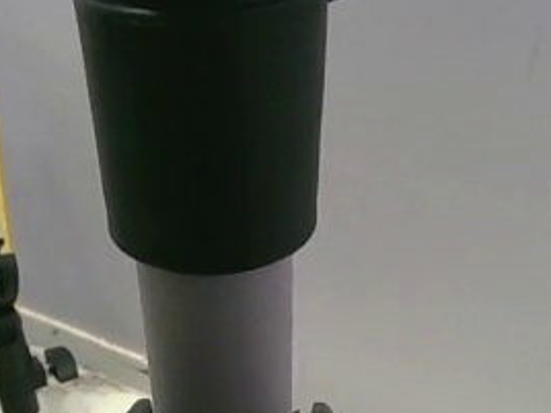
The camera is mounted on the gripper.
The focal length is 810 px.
(1) Would you say pixel (x=225, y=181) sits under 200 millimetres away from the camera? Format: JSON
Solution: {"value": true}
(2) Distance of pixel (x=383, y=200) from the lens? Give it in millimetres. Roughly is fine. Format: JSON
Solution: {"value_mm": 500}
(3) How far is pixel (x=210, y=403) from pixel (x=515, y=17)? Give it in millimetres. Roughly is fine. Format: JSON
Solution: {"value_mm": 359}
(4) Say the depth of pixel (x=515, y=17). Give it in millimetres. Roughly is fine. Format: JSON
Solution: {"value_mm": 413}
(5) If I'm looking through this camera, how far away is pixel (x=50, y=183)? Give it in millimetres. Roughly is fine. Format: JSON
Solution: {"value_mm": 687}
